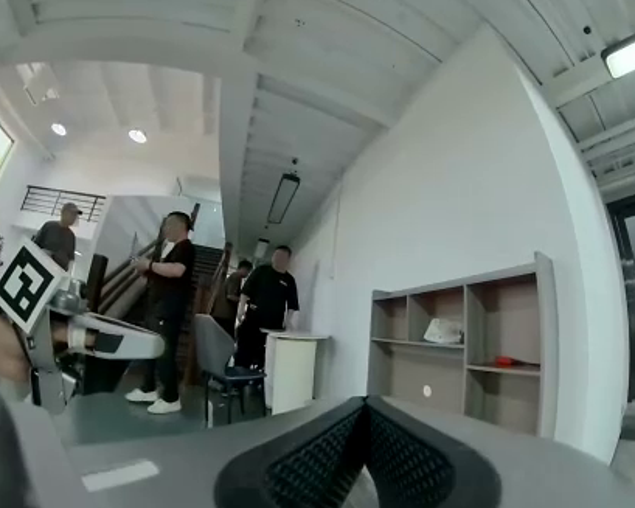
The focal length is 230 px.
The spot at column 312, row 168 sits 109 in from the camera.
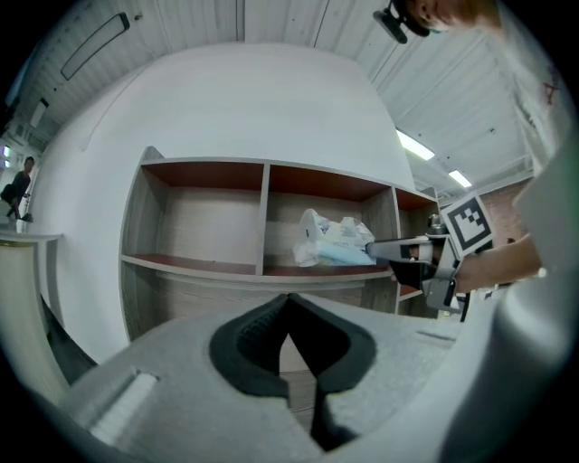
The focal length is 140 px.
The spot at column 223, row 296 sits 12 in from the camera.
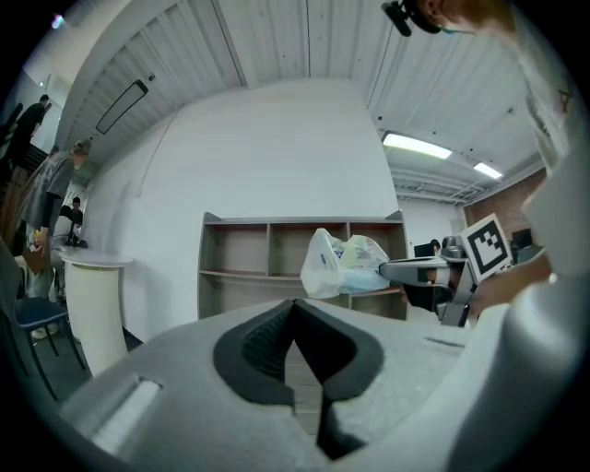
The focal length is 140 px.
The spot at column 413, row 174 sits 88 in from the camera.
